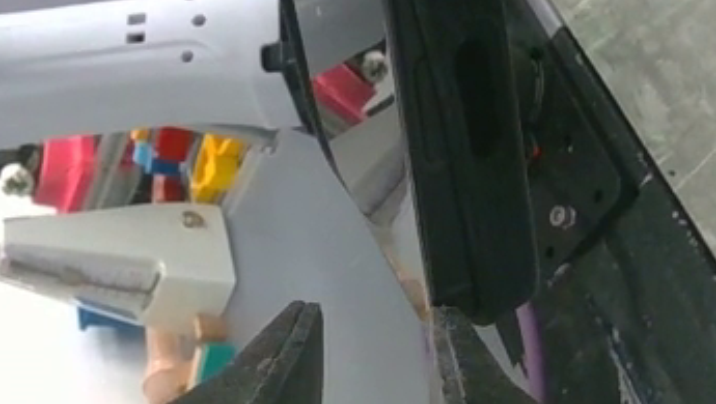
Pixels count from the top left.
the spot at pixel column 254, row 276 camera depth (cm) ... 79.4
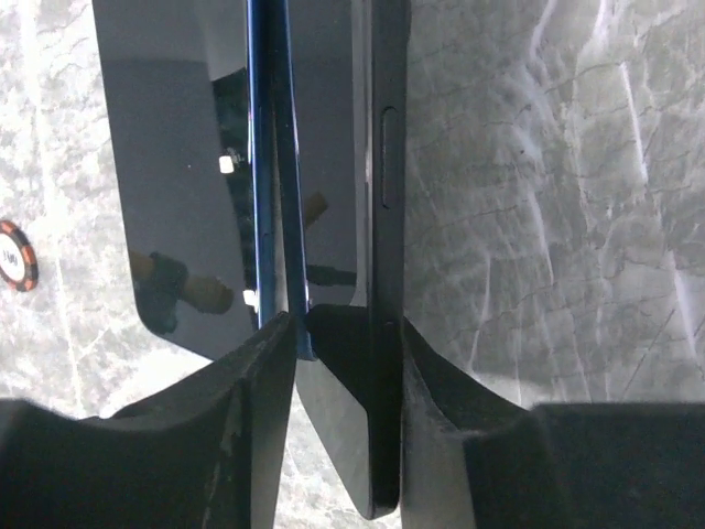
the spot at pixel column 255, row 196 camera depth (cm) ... 14.8
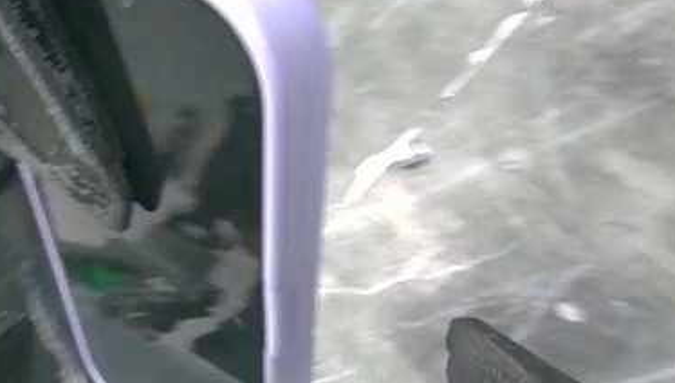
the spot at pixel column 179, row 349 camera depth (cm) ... 15.5
